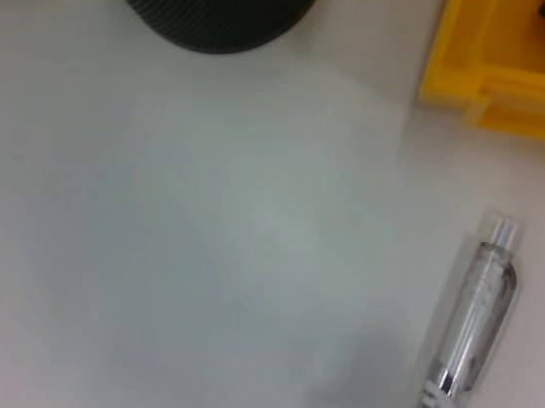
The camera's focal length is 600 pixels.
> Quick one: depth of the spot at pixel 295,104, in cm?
Roughly 21.7 cm.
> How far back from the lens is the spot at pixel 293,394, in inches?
Roughly 8.4 in.
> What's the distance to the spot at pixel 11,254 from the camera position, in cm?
Roughly 22.7 cm.
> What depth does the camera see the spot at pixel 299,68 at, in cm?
Roughly 21.7 cm.
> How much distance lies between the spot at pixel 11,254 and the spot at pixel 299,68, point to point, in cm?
Roughly 12.8 cm.
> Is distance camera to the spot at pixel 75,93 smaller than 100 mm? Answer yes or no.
No.
